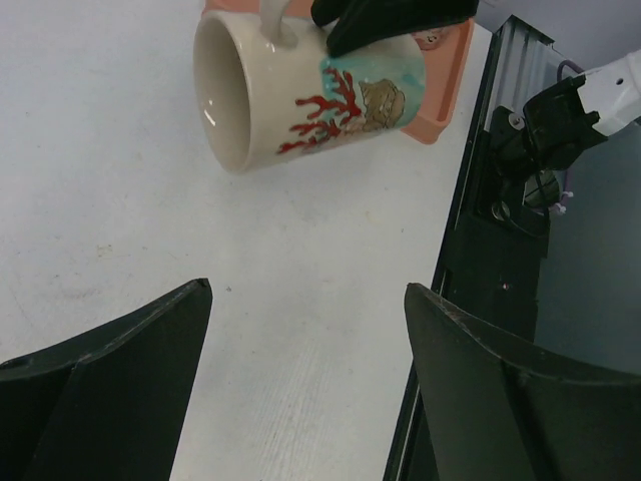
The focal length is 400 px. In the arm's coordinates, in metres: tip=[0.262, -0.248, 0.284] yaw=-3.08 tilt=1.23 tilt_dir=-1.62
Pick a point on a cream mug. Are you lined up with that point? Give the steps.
Cream mug: at (278, 102)
Where the gripper would land if lowered straight down: (237, 344)
Gap right in the picture ≈ -0.009 m, after correcting for the viewing angle (in raw pixels, the point is right of the landing spot)
Gap up in the picture ≈ 0.107 m
Picture right, in the arm's axes = (cos(yaw), sin(yaw)) = (cos(-3.08), sin(-3.08)) = (-0.998, -0.062)
Picture up, in the arm's axes = (-sin(yaw), cos(yaw)) = (0.062, -0.998)
Move = gap right × picture right + gap up × picture up = -0.009 × (-0.998, -0.062) + 0.107 × (0.062, -0.998) = (0.016, -0.106) m
Target = tip + move = (0.262, -0.248) + (0.016, -0.106) = (0.278, -0.354) m
Length of the move = √(0.016² + (-0.106)²) = 0.107 m
Lined up (within 0.02 m)? 0.107 ≥ 0.02, so no
